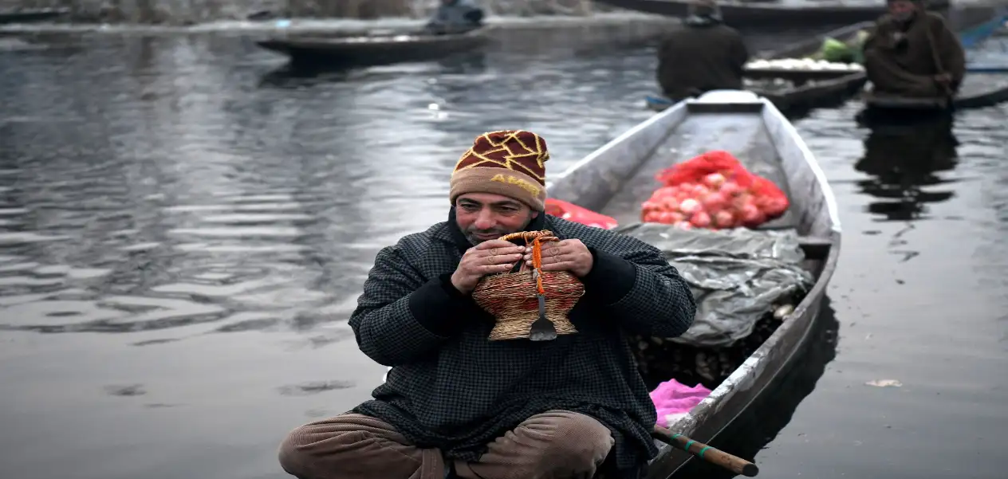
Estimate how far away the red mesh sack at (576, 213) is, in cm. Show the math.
Opposite edges: (545, 203), (617, 226)
Physical span: about 36.9 cm
Apparent span = sqrt((617 - 545)^2 + (226 - 203)^2) = 76 px
Focal length: about 1160 px
Depth = focal length * physical span / apparent span = 1160 * 36.9 / 76 = 563.2 cm
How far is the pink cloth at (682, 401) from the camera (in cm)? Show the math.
Opposite edges: (656, 424), (702, 384)
Physical span: about 23.5 cm
Apparent span = sqrt((702 - 656)^2 + (424 - 384)^2) = 61 px
Depth = focal length * physical span / apparent span = 1160 * 23.5 / 61 = 446.9 cm
